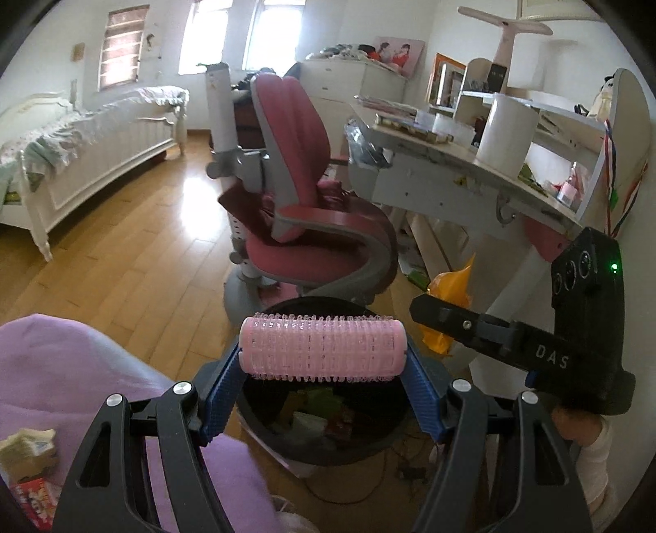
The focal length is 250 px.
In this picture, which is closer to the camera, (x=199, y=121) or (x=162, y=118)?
(x=162, y=118)

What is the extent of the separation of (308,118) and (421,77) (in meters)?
1.96

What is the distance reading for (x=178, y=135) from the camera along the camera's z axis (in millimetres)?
2052

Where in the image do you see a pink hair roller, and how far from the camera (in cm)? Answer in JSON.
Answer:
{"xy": [323, 347], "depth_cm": 10.0}

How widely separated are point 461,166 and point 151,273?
122.1 centimetres

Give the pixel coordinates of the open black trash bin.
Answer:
[320, 447]

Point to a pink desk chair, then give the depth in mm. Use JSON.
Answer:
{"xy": [304, 197], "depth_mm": 473}

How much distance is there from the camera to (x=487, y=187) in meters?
0.28

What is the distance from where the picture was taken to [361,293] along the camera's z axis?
526mm

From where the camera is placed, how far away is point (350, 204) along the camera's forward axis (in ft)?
2.79

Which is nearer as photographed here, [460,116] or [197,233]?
[460,116]

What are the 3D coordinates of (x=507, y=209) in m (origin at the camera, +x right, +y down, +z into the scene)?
(0.281, -0.097, 0.298)

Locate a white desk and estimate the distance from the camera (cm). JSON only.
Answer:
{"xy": [472, 164], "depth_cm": 23.1}

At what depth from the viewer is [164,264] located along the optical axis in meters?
1.05

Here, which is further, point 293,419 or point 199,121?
point 199,121

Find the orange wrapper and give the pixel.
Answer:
(451, 295)

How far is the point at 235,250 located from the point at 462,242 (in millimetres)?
928

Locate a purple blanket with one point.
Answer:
(82, 390)

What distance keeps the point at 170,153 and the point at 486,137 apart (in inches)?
116.50

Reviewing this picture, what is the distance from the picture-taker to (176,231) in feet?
4.10

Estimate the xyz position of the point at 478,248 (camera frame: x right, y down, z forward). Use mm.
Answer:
(624, -103, 868)

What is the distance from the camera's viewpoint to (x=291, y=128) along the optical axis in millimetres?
413

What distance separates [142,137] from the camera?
150.4 cm
